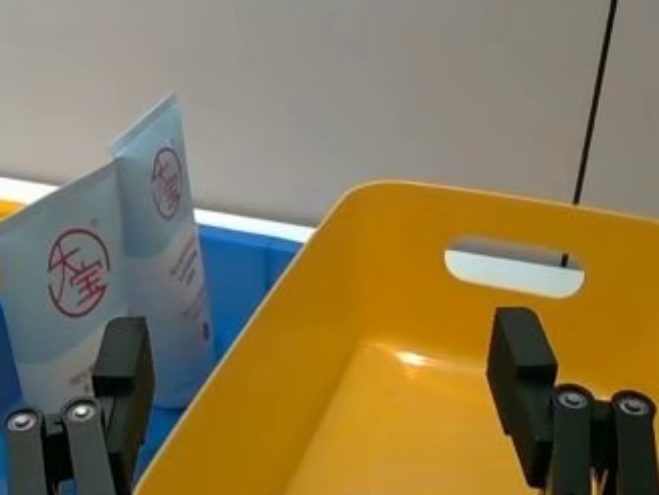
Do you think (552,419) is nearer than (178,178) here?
Yes

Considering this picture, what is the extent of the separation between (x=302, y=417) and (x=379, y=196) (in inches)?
5.46

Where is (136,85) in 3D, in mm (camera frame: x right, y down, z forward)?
(-167, -140, 677)

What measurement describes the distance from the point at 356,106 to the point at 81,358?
1.201ft

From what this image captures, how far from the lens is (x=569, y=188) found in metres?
0.631

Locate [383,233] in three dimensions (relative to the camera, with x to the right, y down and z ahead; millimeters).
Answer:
(33, -9, 493)

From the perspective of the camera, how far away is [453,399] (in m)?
0.494

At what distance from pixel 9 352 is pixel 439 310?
264 millimetres

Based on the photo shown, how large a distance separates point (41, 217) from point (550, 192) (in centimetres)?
43.8

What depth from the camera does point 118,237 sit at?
36.1cm

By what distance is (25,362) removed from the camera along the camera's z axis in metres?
0.318

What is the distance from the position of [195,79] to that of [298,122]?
94 millimetres

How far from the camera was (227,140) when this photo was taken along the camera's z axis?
68.2 centimetres

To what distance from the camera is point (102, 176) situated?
0.345m

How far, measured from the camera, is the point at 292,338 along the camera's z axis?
1.317 ft

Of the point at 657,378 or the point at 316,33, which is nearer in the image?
the point at 657,378

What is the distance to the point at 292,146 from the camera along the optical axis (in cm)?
67.1

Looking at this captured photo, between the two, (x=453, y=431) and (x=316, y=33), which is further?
(x=316, y=33)

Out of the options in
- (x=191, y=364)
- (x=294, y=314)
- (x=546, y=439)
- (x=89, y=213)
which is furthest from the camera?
(x=191, y=364)

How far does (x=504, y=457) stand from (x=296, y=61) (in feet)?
1.130

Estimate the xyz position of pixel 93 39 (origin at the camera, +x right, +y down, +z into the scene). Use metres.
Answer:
(-0.200, -0.177, 0.665)

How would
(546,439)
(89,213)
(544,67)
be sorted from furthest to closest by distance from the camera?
(544,67)
(89,213)
(546,439)

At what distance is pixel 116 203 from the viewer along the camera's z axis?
1.181 ft
